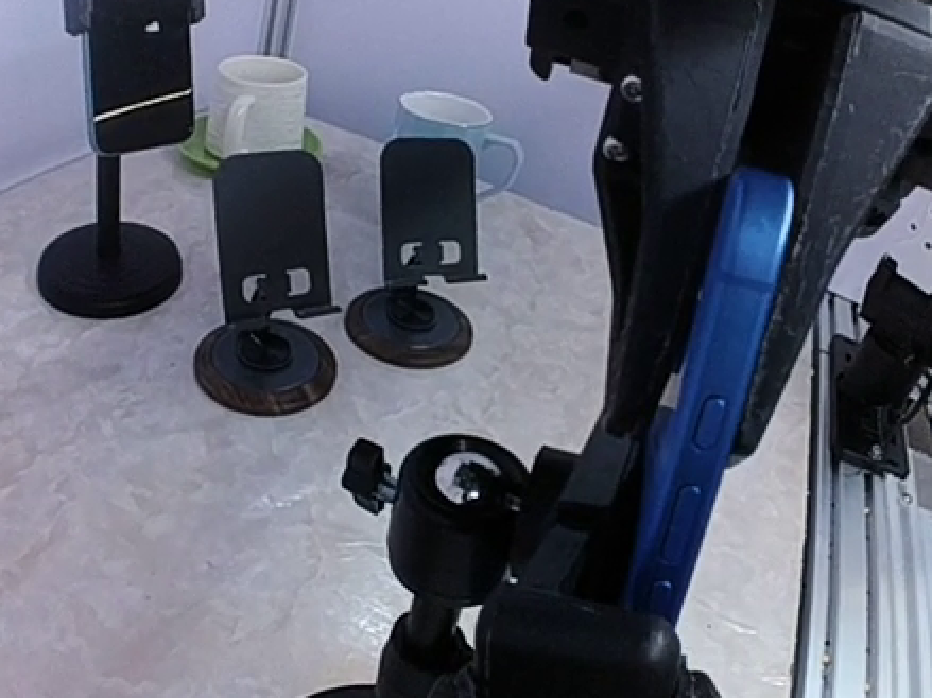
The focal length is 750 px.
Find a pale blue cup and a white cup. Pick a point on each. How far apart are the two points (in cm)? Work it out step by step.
Pale blue cup: pixel (429, 115), depth ~ 63.3 cm
White cup: pixel (260, 90), depth ~ 62.1 cm
Difference in the image plane ~ 16.2 cm
Depth difference = 63.3 - 62.1 = 1.2 cm
Total distance = sqrt(difference in the image plane**2 + depth difference**2) = sqrt(16.2**2 + 1.2**2) = 16.2 cm
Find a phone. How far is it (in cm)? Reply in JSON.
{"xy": [139, 41], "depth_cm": 35.9}
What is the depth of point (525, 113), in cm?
83.1
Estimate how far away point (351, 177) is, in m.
0.721
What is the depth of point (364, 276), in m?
0.580
